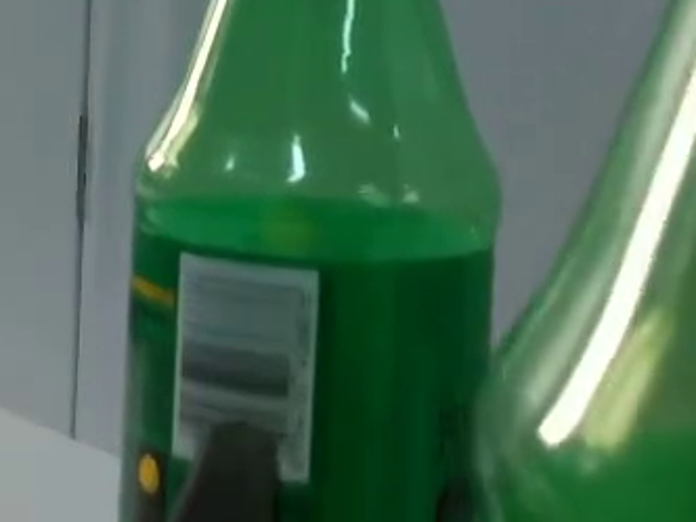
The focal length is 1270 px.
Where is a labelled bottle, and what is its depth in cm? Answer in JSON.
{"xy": [307, 252], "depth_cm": 19.5}
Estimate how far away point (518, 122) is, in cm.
39.0
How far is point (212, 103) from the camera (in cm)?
21.0
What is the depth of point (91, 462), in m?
0.53
